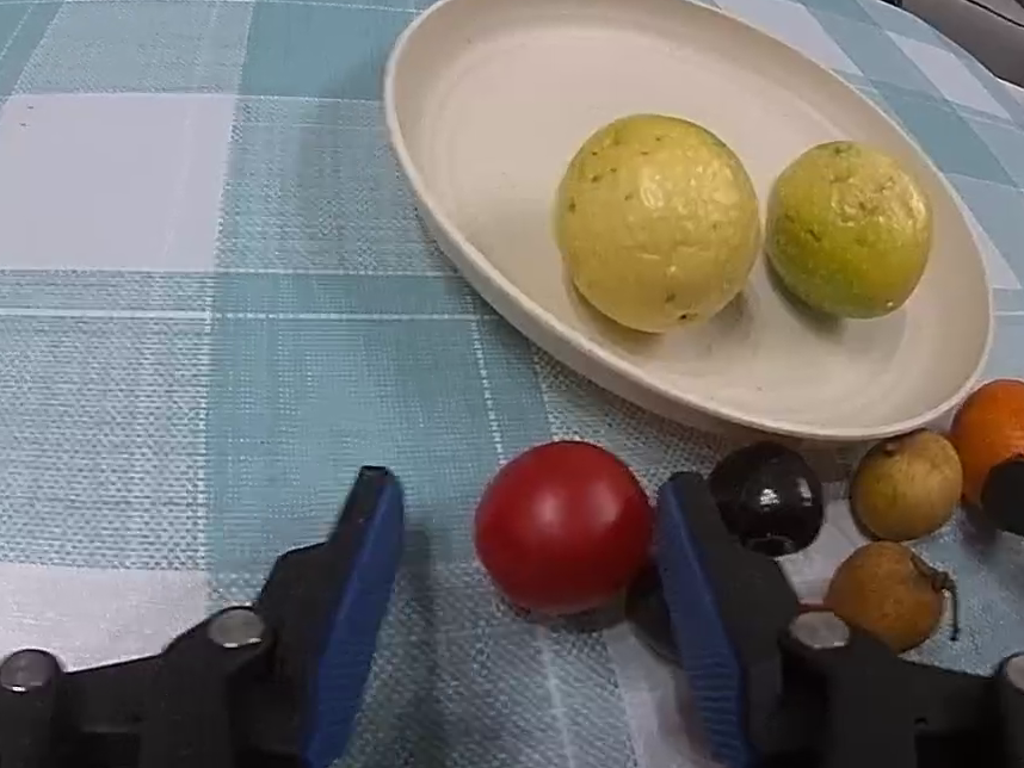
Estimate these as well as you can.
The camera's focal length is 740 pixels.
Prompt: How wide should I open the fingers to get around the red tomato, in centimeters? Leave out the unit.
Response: 3.0

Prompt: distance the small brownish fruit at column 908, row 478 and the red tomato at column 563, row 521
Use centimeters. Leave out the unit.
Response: 8.6

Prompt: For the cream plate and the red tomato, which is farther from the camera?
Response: cream plate

